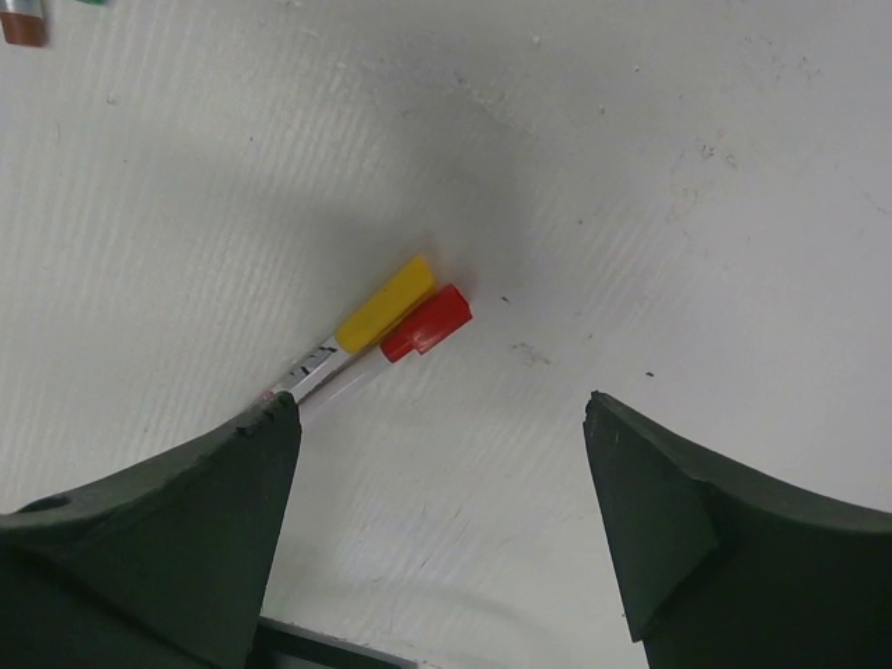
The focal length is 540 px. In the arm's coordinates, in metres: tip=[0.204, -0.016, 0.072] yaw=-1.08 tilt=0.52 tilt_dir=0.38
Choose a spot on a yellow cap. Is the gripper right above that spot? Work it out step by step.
Yellow cap: pixel (413, 285)
Going straight down, the gripper lands at: (436, 345)
Offset right in the image ~ -0.008 m
Offset up in the image ~ 0.021 m
Image right, in the arm's axes = (cos(yaw), sin(yaw)) = (cos(-1.08), sin(-1.08)) = (0.471, -0.882)
Image up, in the arm's axes = (-sin(yaw), cos(yaw)) = (0.882, 0.471)
Move = offset right * image right + offset up * image up = -0.008 * (0.471, -0.882) + 0.021 * (0.882, 0.471) = (0.015, 0.017) m
New position = tip + move = (0.204, -0.016) + (0.015, 0.017) = (0.219, 0.001) m
Distance to move = sqrt(0.015**2 + 0.017**2) = 0.023 m
Lined up (within 0.02 m)? 0.023 >= 0.02, so no
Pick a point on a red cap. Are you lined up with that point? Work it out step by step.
Red cap: pixel (443, 312)
Going straight down, the gripper lands at: (436, 345)
Offset right in the image ~ 0.002 m
Offset up in the image ~ 0.012 m
Image right, in the arm's axes = (cos(yaw), sin(yaw)) = (cos(-1.08), sin(-1.08)) = (0.471, -0.882)
Image up, in the arm's axes = (-sin(yaw), cos(yaw)) = (0.882, 0.471)
Move = offset right * image right + offset up * image up = 0.002 * (0.471, -0.882) + 0.012 * (0.882, 0.471) = (0.012, 0.004) m
New position = tip + move = (0.204, -0.016) + (0.012, 0.004) = (0.216, -0.012) m
Distance to move = sqrt(0.012**2 + 0.004**2) = 0.013 m
Lined up (within 0.02 m)? 0.013 < 0.02, so yes
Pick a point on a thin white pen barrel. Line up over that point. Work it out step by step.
Thin white pen barrel: pixel (372, 363)
Going straight down, the gripper lands at: (436, 345)
Offset right in the image ~ -0.024 m
Offset up in the image ~ -0.010 m
Image right, in the arm's axes = (cos(yaw), sin(yaw)) = (cos(-1.08), sin(-1.08)) = (0.471, -0.882)
Image up, in the arm's axes = (-sin(yaw), cos(yaw)) = (0.882, 0.471)
Move = offset right * image right + offset up * image up = -0.024 * (0.471, -0.882) + (-0.010) * (0.882, 0.471) = (-0.020, 0.016) m
New position = tip + move = (0.204, -0.016) + (-0.020, 0.016) = (0.184, 0.000) m
Distance to move = sqrt((-0.020)**2 + 0.016**2) = 0.026 m
Lined up before the move (within 0.02 m)? 0.026 >= 0.02, so no
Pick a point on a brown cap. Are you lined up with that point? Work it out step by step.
Brown cap: pixel (29, 35)
Going straight down, the gripper lands at: (436, 345)
Offset right in the image ~ -0.116 m
Offset up in the image ~ 0.096 m
Image right, in the arm's axes = (cos(yaw), sin(yaw)) = (cos(-1.08), sin(-1.08)) = (0.471, -0.882)
Image up, in the arm's axes = (-sin(yaw), cos(yaw)) = (0.882, 0.471)
Move = offset right * image right + offset up * image up = -0.116 * (0.471, -0.882) + 0.096 * (0.882, 0.471) = (0.030, 0.148) m
New position = tip + move = (0.204, -0.016) + (0.030, 0.148) = (0.234, 0.132) m
Distance to move = sqrt(0.030**2 + 0.148**2) = 0.151 m
Lined up (within 0.02 m)? 0.151 >= 0.02, so no
